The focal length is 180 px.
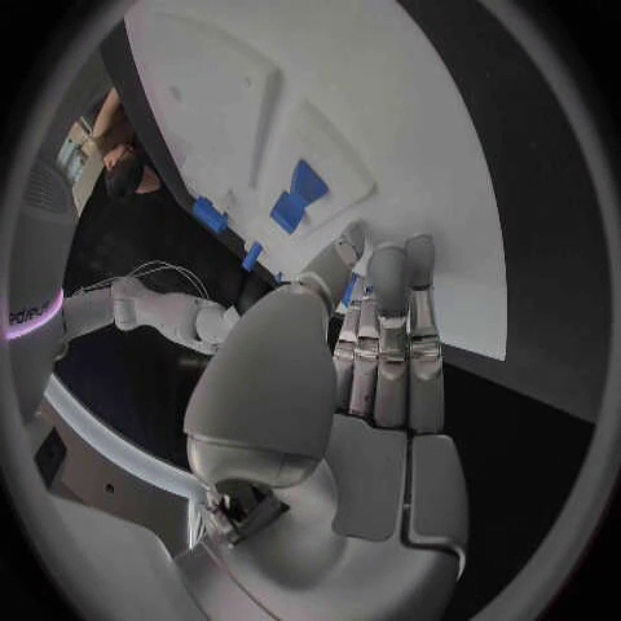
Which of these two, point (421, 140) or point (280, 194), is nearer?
point (421, 140)

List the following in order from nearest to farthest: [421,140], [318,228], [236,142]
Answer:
[421,140] < [236,142] < [318,228]

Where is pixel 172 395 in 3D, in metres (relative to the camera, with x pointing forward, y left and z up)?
(1.059, 1.104, -0.531)

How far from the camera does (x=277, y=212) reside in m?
0.116

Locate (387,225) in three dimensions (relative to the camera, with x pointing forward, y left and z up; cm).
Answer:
(9.9, -4.8, 4.3)

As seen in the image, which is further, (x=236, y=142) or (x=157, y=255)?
(x=157, y=255)

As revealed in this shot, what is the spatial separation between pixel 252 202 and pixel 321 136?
128 millimetres

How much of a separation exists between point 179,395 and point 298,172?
1.566 m

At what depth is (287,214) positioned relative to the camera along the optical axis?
0.389 feet

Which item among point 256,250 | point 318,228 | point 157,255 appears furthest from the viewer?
point 157,255

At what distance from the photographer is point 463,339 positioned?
4.87 inches

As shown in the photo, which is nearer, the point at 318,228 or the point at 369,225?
the point at 369,225

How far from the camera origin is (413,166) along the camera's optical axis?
0.200ft

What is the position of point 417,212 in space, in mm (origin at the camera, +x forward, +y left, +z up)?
(78, -57, 43)

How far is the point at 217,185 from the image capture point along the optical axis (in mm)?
173

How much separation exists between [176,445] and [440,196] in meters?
1.952

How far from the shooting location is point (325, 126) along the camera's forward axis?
0.067 m

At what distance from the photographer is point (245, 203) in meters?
0.186

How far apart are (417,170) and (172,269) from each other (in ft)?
2.839

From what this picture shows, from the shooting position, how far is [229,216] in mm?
264

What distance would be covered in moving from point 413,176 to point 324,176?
0.160 feet

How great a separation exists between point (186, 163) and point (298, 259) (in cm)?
17.7

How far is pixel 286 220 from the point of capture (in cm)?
11.8
